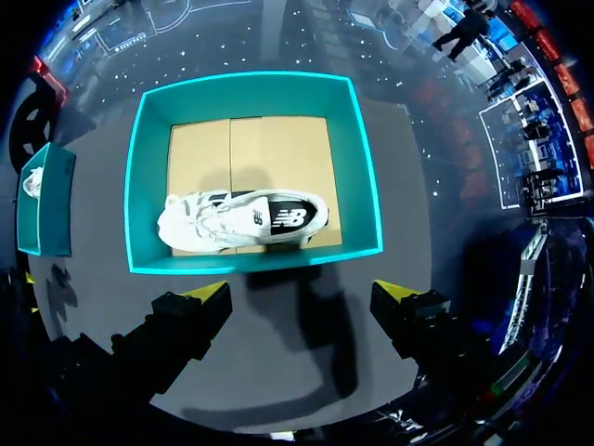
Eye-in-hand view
Checking: how far is the spot at pixel (310, 92) from my camera right now? approximately 31.4cm
Camera distance of the whole shoe at (241, 218)? approximately 26.7cm
What is the depth value of the spot at pixel (243, 180)? approximately 36.8cm
Is the spot at pixel (387, 174) out past 24cm from the camera? Answer yes or no. yes
